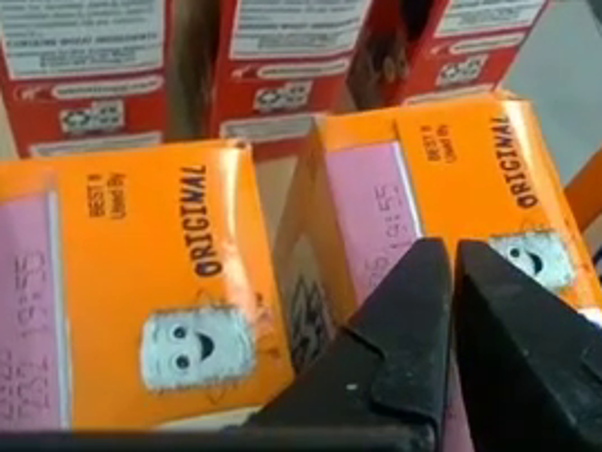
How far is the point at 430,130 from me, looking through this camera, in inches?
4.8
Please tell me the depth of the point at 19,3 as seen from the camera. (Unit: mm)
164
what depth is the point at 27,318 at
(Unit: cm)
9.9
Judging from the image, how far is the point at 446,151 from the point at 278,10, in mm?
82
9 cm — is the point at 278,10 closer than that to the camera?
Nope
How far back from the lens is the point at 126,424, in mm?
94
